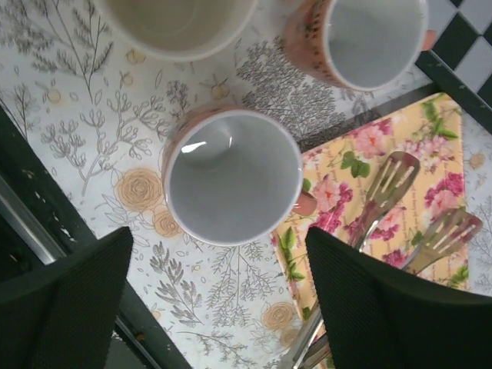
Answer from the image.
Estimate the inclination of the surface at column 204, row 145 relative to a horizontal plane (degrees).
5°.

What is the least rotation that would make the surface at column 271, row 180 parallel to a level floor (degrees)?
82°.

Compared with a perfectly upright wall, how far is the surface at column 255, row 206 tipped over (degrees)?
11°.

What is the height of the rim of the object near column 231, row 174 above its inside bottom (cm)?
10.4 centimetres.

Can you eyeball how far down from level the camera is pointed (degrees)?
63°.

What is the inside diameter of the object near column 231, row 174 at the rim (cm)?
7.2 centimetres.

